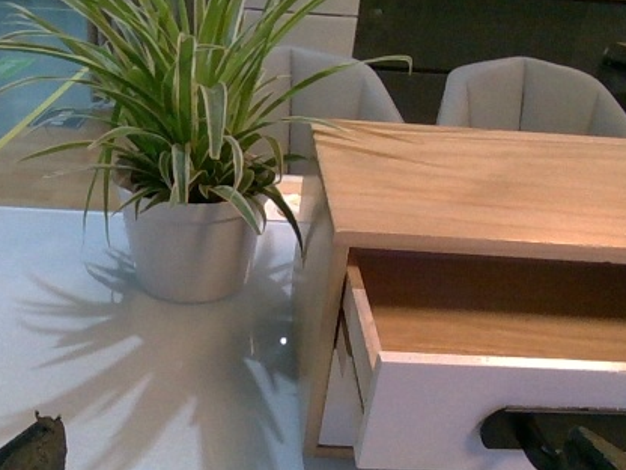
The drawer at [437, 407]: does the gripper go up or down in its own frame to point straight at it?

down

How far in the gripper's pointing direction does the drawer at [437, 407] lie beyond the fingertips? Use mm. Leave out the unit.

170

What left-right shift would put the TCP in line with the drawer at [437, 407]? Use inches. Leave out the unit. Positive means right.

3.4

